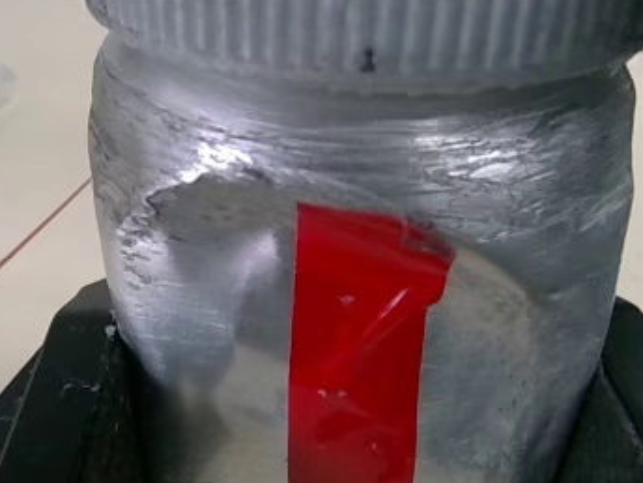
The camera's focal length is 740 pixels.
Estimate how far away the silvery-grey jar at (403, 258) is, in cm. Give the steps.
Physical size ≈ 4.6 cm
Endpoints: (105, 258), (619, 258)
Size in the image = 619 − 105 = 514 px
Depth = focal length × physical size / size in the image = 740 × 4.6 / 514 = 6.6 cm
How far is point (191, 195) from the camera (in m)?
0.060
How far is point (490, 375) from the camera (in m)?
0.062
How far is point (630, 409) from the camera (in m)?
0.065
